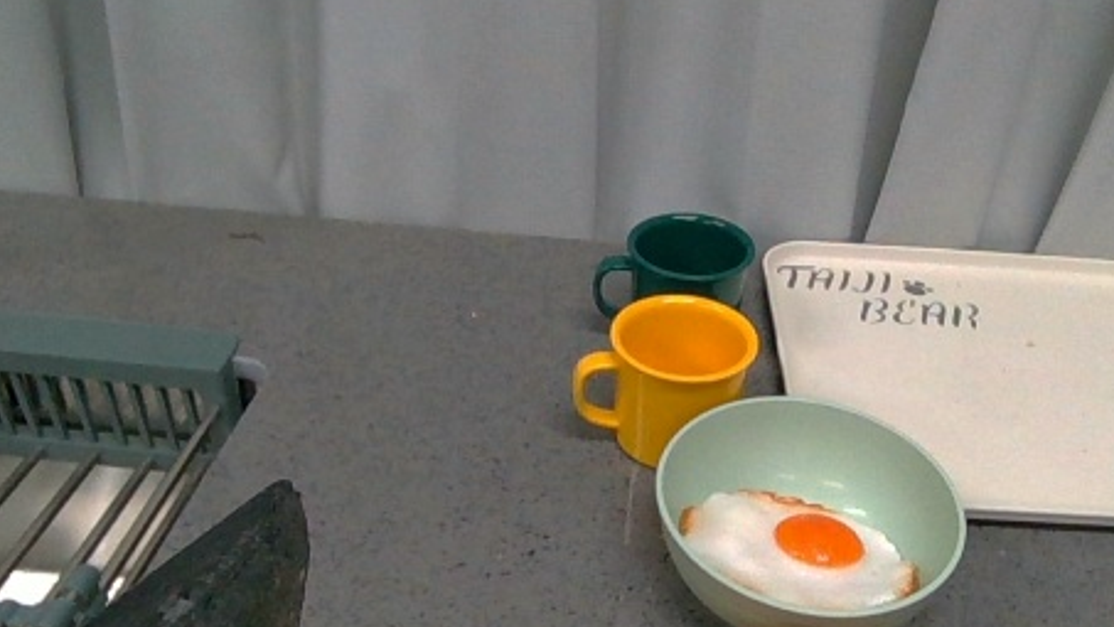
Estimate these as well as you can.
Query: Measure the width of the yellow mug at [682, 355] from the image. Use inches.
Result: About 3.5 inches
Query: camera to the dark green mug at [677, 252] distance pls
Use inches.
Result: About 24.2 inches
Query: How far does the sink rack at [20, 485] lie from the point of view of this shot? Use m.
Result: About 0.564 metres
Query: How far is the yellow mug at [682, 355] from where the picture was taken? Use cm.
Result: About 53.9 centimetres
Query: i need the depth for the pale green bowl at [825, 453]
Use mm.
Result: About 487 millimetres
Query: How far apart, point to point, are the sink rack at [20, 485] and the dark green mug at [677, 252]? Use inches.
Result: About 16.2 inches
